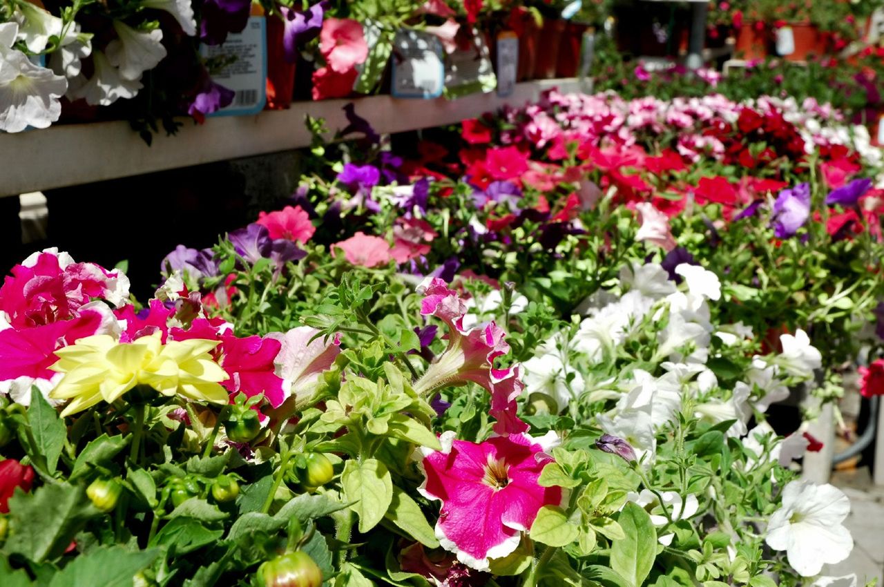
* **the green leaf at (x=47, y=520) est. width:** 44 mm
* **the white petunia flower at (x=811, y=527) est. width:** 61 mm
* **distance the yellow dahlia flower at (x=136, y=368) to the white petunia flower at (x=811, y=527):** 469 mm
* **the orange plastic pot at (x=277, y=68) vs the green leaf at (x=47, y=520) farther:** the orange plastic pot
